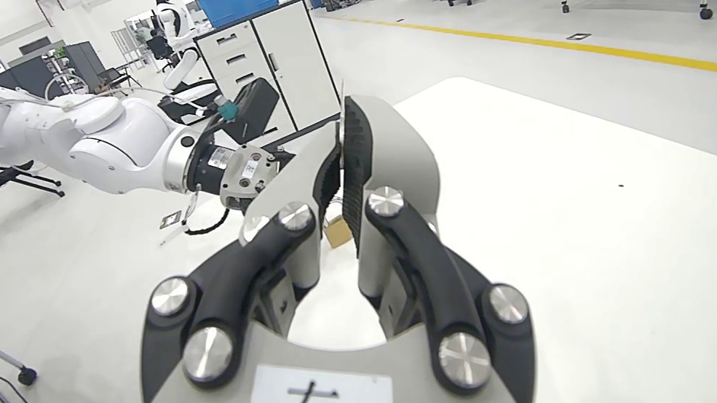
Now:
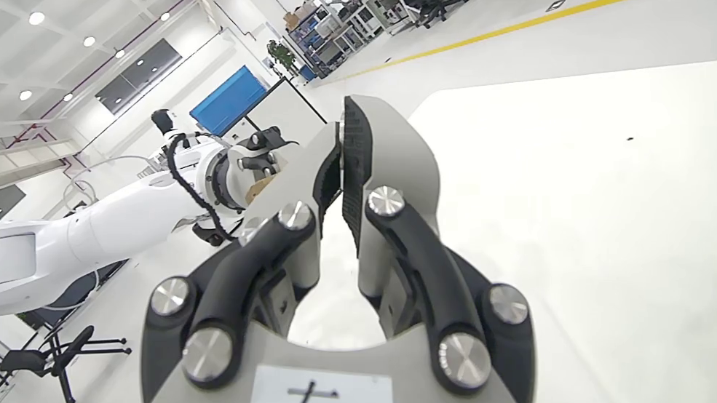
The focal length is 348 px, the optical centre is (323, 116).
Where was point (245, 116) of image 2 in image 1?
[250, 20]
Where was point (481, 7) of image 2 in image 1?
[509, 7]
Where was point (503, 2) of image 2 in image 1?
[531, 12]
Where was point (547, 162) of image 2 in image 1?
[549, 180]
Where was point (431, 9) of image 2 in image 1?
out of view
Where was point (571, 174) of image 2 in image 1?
[567, 198]
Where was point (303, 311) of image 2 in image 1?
hidden
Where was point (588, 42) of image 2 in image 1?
[588, 83]
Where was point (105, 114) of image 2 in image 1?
out of view
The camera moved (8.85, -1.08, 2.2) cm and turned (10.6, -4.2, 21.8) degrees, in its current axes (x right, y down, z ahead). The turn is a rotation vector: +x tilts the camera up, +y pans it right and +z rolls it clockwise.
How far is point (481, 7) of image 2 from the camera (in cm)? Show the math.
In image 1: (509, 7)
Lens distortion: small
With the camera's turn undone = (509, 7) rotated by (-10.6, 4.2, -21.8) degrees = (489, 7)
Parallax in x = 489 − 481 = 8 px, too small to triangulate
Depth ≈ 384.7 cm
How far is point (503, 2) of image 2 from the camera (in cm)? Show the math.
In image 1: (531, 12)
Lens distortion: small
With the camera's turn undone = (531, 12) rotated by (-10.6, 4.2, -21.8) degrees = (512, 3)
Parallax in x = 512 − 503 = 9 px, too small to triangulate
Depth ≈ 343.4 cm
